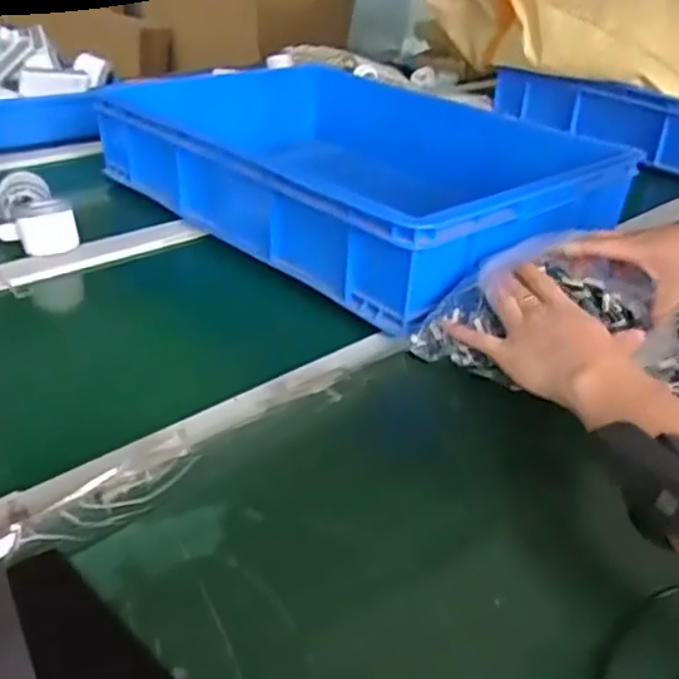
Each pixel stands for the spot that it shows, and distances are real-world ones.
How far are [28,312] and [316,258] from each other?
329 millimetres

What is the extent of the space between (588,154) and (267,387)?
0.555m

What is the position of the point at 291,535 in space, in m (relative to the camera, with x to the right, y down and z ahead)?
(-0.031, 0.126, 0.458)

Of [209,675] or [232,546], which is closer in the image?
[209,675]

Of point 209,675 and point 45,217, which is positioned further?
point 45,217

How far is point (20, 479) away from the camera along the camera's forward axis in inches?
26.92

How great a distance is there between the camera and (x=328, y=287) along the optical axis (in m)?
0.720

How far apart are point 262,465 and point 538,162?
0.613 meters

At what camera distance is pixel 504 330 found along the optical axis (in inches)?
23.64

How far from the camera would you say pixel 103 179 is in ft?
3.237

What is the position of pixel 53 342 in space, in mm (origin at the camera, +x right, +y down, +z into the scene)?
(-312, 3, 779)

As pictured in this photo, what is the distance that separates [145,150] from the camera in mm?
885

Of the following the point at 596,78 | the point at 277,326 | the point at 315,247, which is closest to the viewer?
the point at 315,247

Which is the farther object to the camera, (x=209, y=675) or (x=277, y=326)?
(x=277, y=326)

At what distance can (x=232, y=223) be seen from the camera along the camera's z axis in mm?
807

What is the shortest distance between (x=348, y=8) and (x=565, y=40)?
129.2 centimetres

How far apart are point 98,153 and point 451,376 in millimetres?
629

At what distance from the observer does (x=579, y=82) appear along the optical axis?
122.0cm

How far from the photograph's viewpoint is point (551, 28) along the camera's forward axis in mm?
1201

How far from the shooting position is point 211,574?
43.2 centimetres

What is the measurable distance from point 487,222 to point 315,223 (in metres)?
0.166

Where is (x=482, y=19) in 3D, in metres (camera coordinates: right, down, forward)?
(0.260, -0.580, 1.295)

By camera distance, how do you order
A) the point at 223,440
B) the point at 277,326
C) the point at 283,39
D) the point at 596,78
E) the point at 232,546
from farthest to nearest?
the point at 283,39
the point at 596,78
the point at 277,326
the point at 223,440
the point at 232,546
